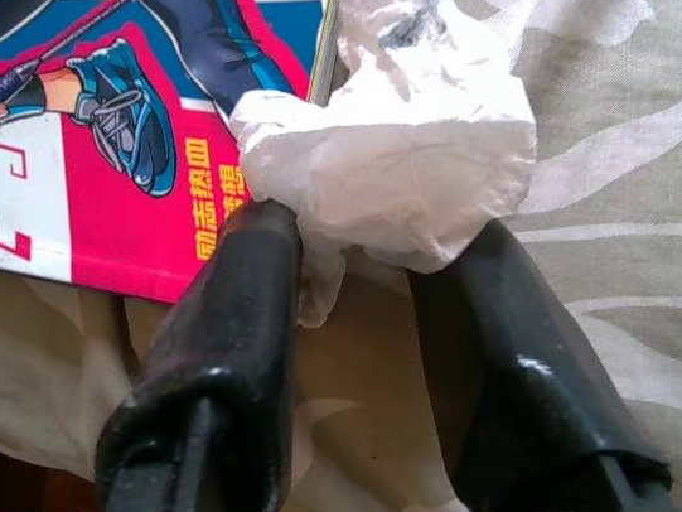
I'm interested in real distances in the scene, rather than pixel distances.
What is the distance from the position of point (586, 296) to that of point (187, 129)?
0.302 feet

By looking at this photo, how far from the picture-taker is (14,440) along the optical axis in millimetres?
155

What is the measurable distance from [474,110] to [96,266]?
0.088m

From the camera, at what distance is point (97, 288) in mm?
113

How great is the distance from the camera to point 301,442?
12.0cm

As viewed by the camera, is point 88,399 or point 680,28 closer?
point 680,28

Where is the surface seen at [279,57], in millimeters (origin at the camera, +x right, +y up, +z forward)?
(-13, 41, 106)

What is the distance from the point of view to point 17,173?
0.398 ft

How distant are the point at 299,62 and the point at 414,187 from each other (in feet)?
0.148

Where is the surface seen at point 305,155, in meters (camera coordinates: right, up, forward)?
(-0.006, 0.017, 0.086)

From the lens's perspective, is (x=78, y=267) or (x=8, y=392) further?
(x=8, y=392)

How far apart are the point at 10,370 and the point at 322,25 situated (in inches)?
4.93

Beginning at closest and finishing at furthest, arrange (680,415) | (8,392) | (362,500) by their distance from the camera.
(680,415)
(362,500)
(8,392)

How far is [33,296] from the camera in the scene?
0.437 feet

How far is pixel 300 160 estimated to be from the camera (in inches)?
3.43

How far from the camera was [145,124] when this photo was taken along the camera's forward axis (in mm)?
114

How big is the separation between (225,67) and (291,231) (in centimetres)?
4.3

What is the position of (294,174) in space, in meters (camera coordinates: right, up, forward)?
(-0.008, 0.014, 0.090)

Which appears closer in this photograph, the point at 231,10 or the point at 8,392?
the point at 231,10

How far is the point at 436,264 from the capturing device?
0.084 metres

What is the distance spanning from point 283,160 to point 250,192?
0.014 meters

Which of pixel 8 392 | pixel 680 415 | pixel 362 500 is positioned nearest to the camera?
pixel 680 415

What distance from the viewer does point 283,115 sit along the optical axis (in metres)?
0.095
